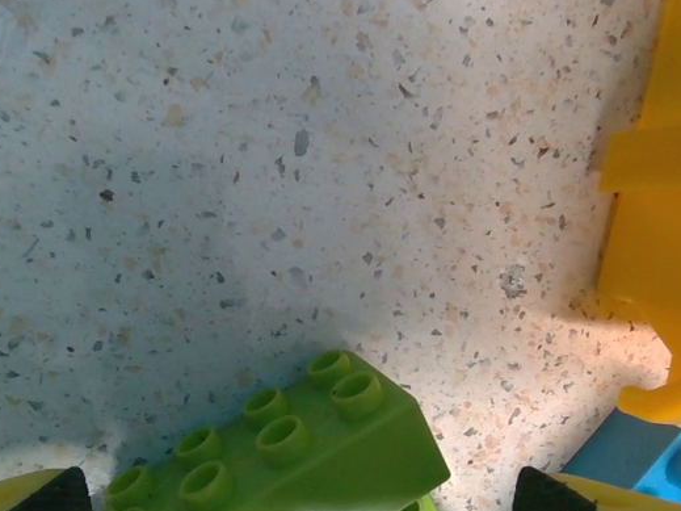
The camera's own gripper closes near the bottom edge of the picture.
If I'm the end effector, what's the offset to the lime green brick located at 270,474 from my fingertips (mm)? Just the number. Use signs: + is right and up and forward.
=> -5, +7, -1
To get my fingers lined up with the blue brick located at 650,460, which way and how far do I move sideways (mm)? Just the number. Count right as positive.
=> +88
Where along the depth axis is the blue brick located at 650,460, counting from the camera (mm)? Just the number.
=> 128
